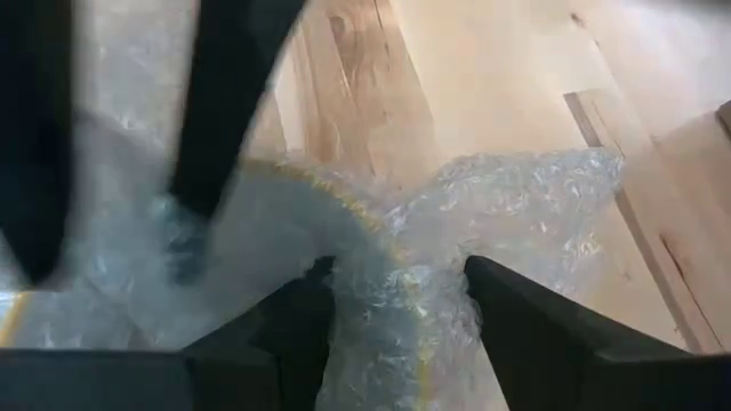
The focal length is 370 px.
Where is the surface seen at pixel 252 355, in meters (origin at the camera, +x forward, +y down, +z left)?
(0.053, 0.021, 0.016)

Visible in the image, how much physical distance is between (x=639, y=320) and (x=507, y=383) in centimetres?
15.2

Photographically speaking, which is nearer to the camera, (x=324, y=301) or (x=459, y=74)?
(x=324, y=301)

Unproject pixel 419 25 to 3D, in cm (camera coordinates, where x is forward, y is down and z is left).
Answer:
(23.6, -11.6, -3.4)

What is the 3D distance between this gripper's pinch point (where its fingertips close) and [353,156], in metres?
0.104

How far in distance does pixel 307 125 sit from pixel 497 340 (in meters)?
0.154

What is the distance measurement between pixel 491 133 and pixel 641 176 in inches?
3.68

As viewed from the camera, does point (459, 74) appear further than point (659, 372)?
Yes

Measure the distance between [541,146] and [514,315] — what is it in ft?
0.551

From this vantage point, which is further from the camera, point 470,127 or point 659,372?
point 470,127

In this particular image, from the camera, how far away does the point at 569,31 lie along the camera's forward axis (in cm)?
25.1

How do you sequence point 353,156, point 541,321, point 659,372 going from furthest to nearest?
point 353,156
point 541,321
point 659,372

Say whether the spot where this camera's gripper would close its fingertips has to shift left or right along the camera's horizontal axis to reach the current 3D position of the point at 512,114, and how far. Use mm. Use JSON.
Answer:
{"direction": "right", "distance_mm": 78}

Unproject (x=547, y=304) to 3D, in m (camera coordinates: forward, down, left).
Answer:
(0.073, 0.019, -0.036)

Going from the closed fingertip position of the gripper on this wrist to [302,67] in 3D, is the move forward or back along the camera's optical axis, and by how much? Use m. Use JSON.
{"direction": "forward", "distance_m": 0.106}

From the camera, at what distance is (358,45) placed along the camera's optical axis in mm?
225

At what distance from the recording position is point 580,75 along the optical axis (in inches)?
9.46

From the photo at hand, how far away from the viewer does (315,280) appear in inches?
3.41

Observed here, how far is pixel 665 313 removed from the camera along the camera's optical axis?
19.1 centimetres

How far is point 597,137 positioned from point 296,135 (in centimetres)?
18.2

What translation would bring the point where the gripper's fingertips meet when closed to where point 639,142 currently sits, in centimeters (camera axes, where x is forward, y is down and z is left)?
(11.8, -5.9, -15.8)

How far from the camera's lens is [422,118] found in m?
0.215

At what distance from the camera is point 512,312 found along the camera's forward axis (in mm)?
81

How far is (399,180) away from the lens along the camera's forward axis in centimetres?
19.9

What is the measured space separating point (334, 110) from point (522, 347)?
0.165 m

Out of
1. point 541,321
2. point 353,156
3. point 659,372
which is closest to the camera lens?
point 659,372

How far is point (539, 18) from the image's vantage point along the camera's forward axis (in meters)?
0.251
